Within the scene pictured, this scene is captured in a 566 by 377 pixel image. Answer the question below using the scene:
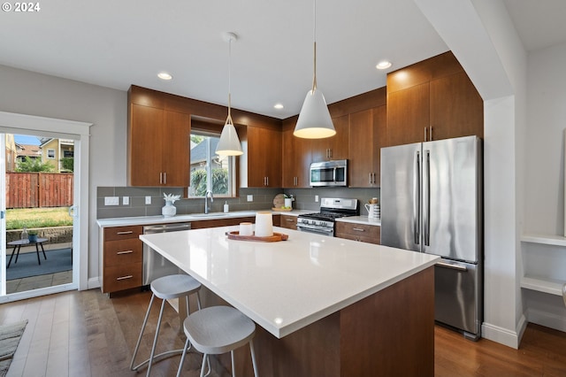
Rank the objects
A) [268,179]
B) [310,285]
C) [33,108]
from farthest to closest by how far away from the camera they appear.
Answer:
[268,179] → [33,108] → [310,285]

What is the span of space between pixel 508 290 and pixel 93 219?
14.6ft

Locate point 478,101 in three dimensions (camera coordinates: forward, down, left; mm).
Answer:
(2396, -777, -1746)

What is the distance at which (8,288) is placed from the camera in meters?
3.04

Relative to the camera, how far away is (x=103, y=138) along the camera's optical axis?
11.5 feet

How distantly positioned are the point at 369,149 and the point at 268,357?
9.60ft

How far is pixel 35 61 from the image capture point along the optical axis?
9.22ft

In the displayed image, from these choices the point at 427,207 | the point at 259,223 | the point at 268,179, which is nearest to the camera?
the point at 259,223

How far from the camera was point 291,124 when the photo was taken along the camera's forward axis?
4.84m

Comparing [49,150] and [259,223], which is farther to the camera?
[49,150]

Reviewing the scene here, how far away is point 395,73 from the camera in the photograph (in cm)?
296

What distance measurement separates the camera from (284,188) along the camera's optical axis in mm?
5176

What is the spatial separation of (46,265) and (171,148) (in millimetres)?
2165

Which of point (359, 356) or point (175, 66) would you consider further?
point (175, 66)

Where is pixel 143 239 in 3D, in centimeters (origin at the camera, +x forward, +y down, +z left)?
(210, 40, 109)

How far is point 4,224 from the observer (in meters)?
2.99

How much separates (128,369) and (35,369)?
65 cm

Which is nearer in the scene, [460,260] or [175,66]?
[460,260]

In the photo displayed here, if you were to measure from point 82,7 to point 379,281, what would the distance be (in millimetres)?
2676

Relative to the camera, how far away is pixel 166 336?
2322 millimetres

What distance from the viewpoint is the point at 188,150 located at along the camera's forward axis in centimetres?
392

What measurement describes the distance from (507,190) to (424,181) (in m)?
0.60

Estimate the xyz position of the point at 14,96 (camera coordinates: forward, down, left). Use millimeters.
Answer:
(2969, -1021, 2964)
